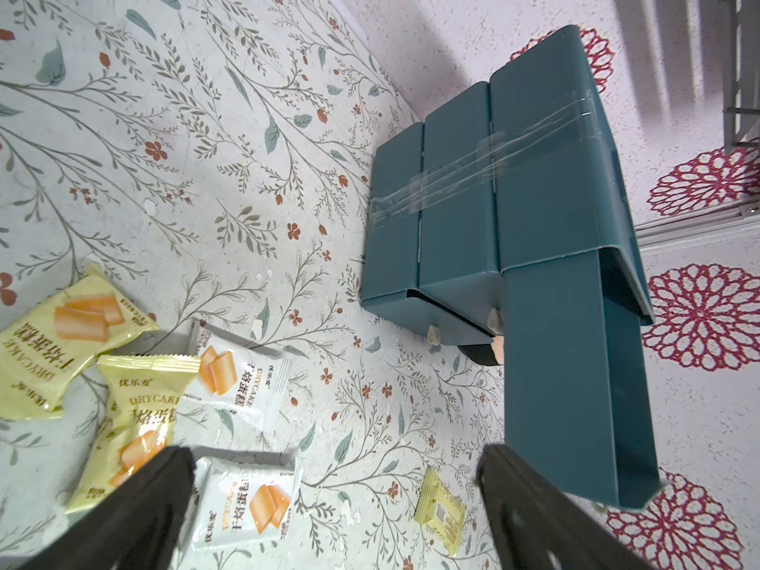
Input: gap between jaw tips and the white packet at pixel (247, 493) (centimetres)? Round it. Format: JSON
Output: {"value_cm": 17}
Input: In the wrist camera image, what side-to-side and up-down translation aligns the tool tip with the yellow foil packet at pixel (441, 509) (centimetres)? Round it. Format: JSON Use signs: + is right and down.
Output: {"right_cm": 11, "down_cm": 29}
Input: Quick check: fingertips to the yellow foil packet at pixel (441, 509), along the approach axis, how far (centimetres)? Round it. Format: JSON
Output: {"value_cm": 15}
